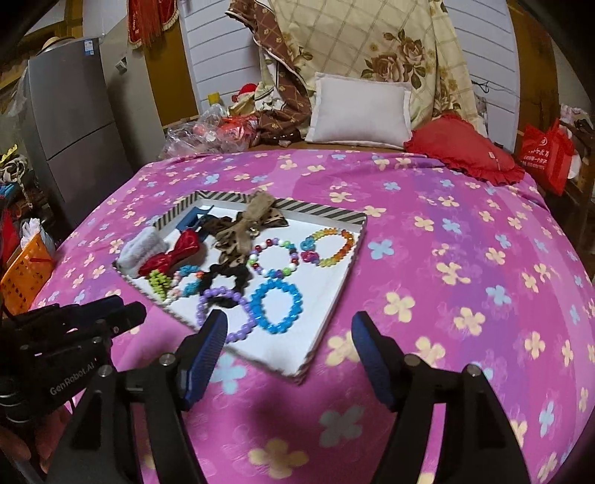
Between point (332, 192) and point (221, 301), what's closest to the camera?
Answer: point (221, 301)
Given point (265, 357) and point (296, 182), return the one closer to the camera.
Answer: point (265, 357)
Range to point (302, 255) (mm)? Digits only.
Answer: 291
Quick one: point (219, 142) nearer the lens than point (299, 338)?
Answer: Nope
Judging from the image, how far is point (221, 301) from point (296, 182) (mm)? Digits only.
Answer: 283
From point (265, 357), how far is point (302, 255) (mm)? Digits only.
Answer: 138
